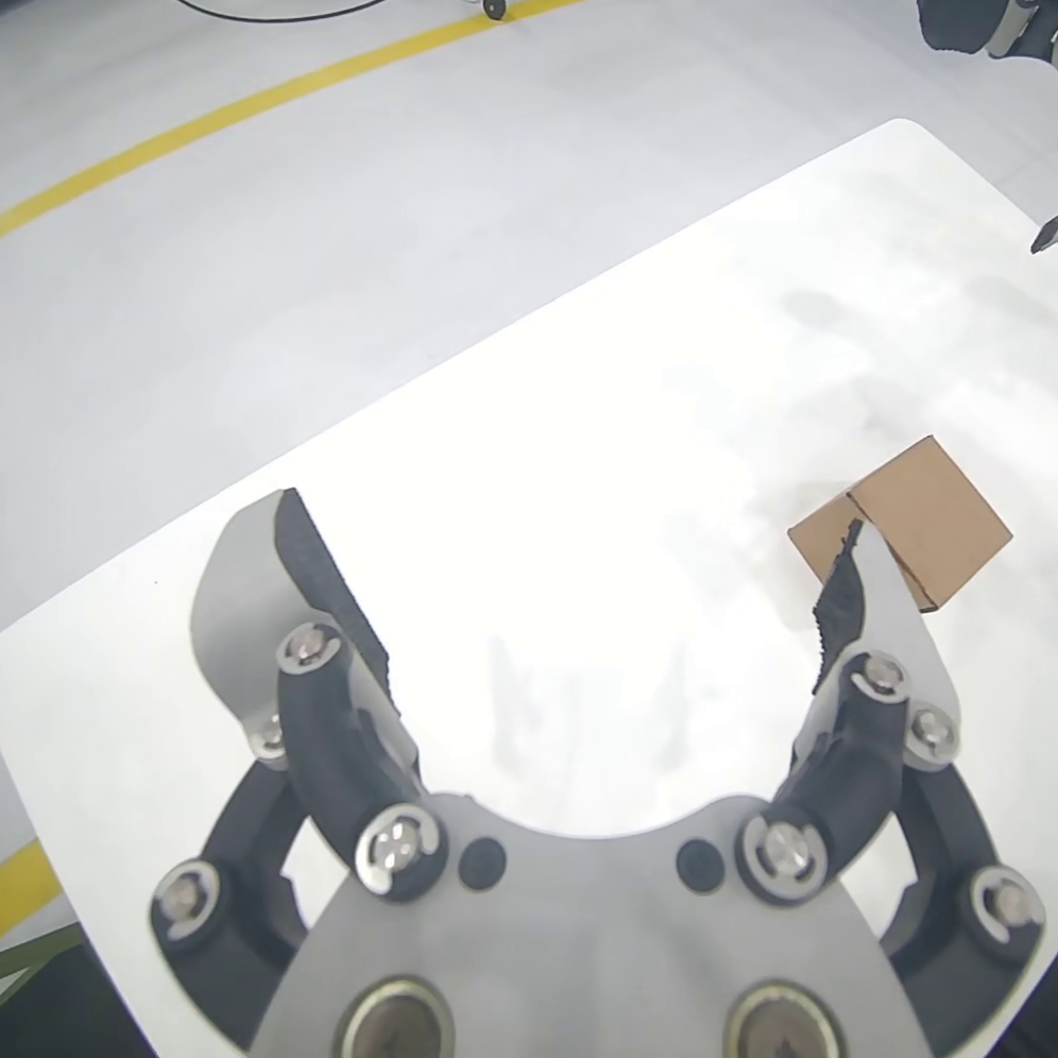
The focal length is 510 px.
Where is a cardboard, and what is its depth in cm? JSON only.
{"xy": [941, 530], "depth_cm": 30.4}
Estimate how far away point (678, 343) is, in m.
0.416
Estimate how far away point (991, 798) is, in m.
0.331
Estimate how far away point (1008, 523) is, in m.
0.402
